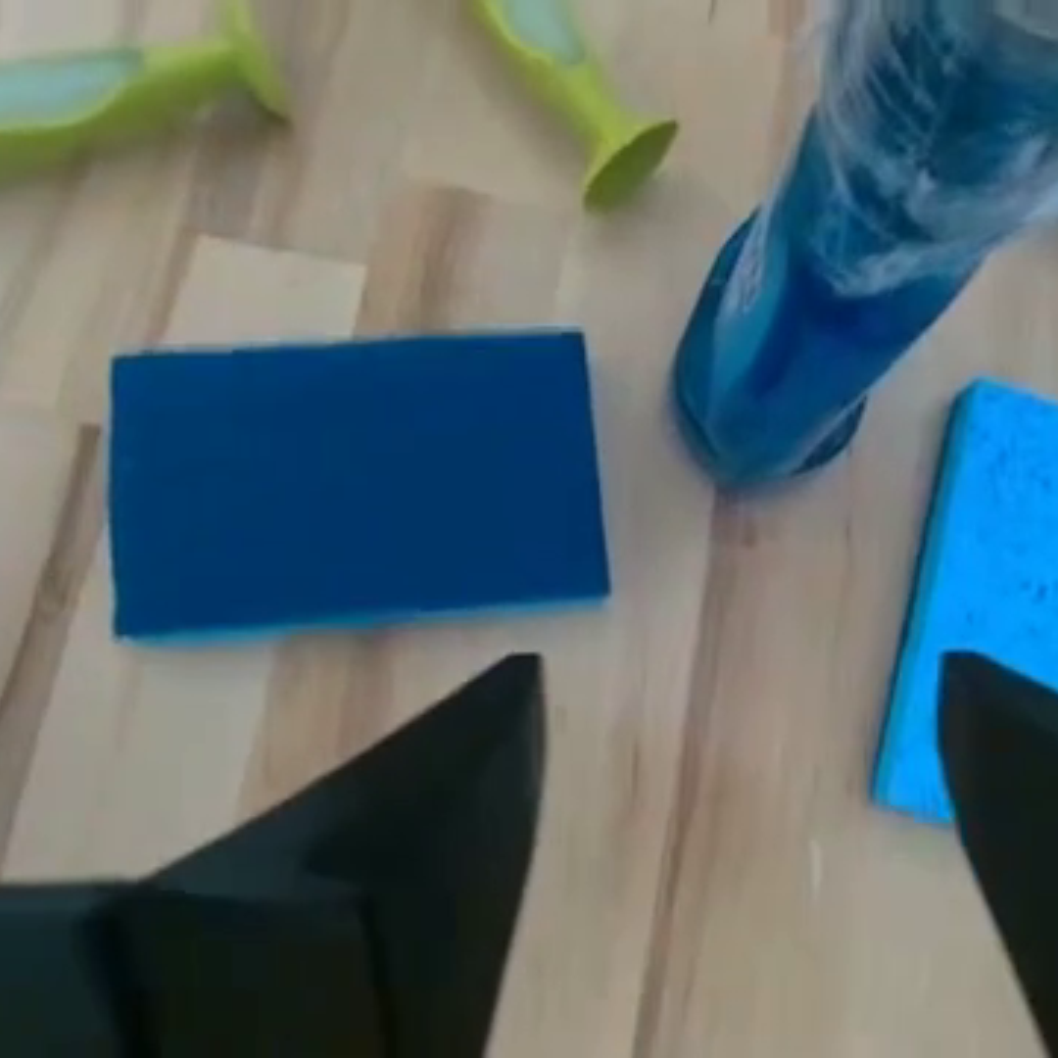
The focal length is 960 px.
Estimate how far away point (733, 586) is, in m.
0.23
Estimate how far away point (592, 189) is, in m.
0.23
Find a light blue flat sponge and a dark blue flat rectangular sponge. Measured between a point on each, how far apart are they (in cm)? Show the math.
Light blue flat sponge: pixel (1044, 592), depth ≈ 22.1 cm
Dark blue flat rectangular sponge: pixel (357, 477), depth ≈ 21.0 cm
Offset across the image ≈ 15.8 cm
Depth offset = 22.1 − 21.0 = 1.1 cm
Total distance = √(offset across the image² + depth offset²) = √(15.8² + 1.1²) = 15.8 cm
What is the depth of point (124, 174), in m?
0.23
